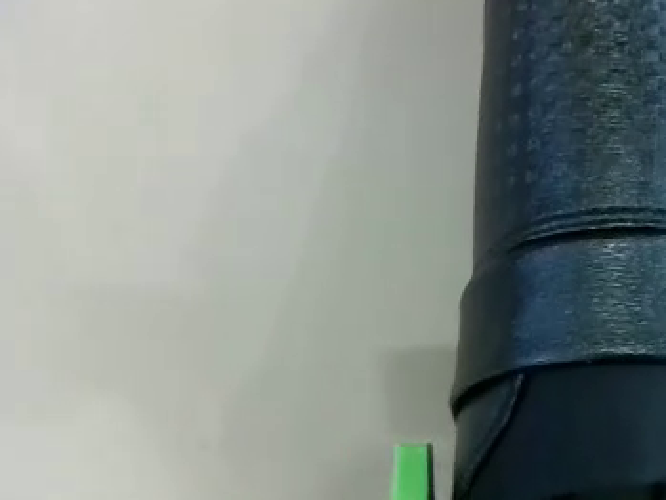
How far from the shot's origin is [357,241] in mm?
197

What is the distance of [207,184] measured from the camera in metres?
0.201

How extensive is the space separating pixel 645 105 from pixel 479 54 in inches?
2.74

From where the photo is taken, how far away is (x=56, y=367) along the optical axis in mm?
231

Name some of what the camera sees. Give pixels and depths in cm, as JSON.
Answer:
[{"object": "shoe", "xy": [653, 205], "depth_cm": 11.0}]

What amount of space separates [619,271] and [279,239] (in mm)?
115

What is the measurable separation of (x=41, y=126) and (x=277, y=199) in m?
0.083

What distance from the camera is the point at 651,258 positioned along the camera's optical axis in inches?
4.16

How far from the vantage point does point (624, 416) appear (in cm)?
9.9

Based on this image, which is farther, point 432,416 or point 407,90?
point 432,416

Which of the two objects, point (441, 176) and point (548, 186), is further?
point (441, 176)

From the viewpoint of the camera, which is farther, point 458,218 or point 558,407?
point 458,218

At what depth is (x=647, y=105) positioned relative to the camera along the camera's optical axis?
0.115 m

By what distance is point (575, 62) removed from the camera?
12.1 centimetres

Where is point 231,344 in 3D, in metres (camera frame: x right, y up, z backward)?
(-0.032, -0.029, -0.214)

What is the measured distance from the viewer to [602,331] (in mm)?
102

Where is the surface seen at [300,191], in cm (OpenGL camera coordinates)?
(-0.9, 1.6, -19.7)

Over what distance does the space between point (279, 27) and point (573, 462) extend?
0.454 ft
